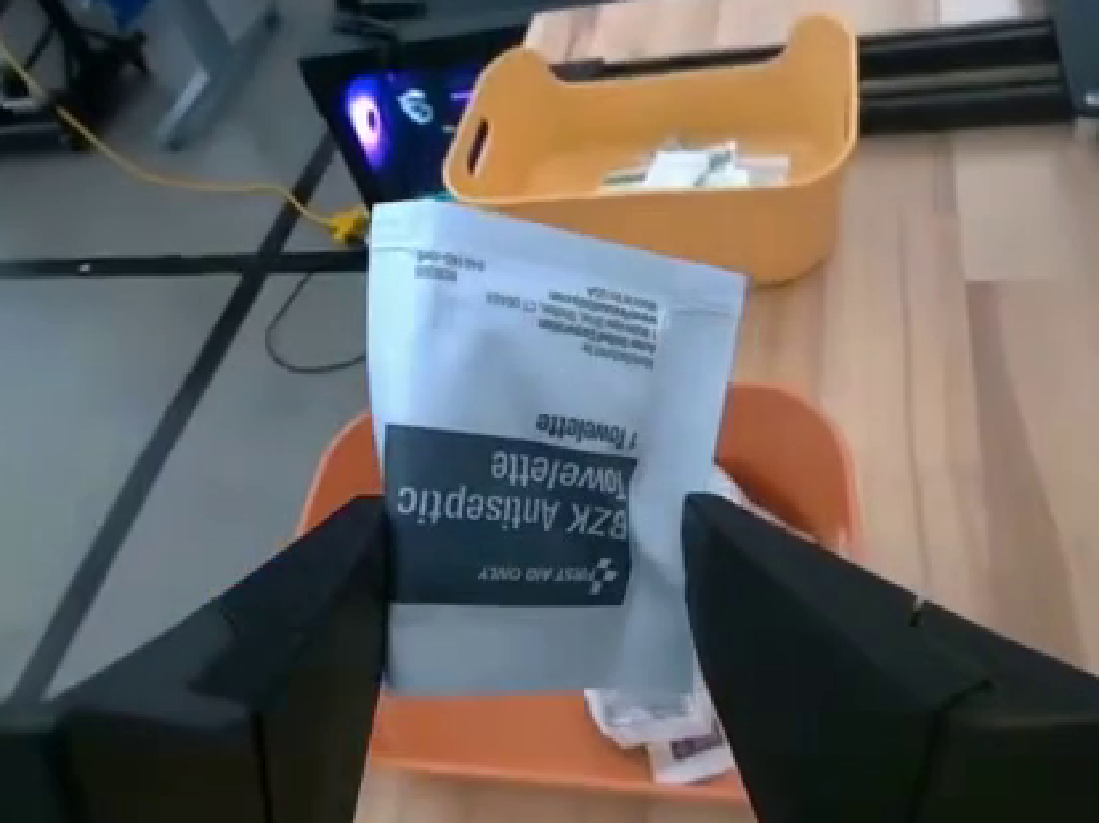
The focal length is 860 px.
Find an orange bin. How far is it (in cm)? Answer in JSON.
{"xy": [524, 739], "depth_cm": 33.6}
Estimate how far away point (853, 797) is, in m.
0.07
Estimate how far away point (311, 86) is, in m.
1.17
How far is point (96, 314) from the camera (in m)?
2.08
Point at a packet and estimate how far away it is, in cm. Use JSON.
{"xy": [553, 333], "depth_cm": 10.3}
